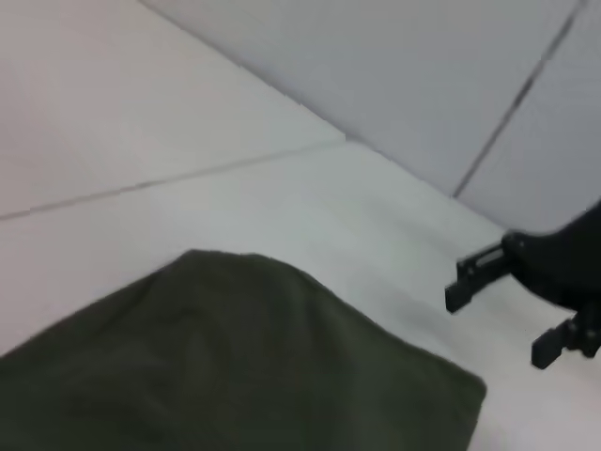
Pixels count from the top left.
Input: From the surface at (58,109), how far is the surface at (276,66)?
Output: 18.9 inches
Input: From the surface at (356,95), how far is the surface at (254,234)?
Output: 18.2 inches
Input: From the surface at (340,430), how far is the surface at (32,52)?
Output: 22.0 inches
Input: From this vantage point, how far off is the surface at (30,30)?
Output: 28.4 inches
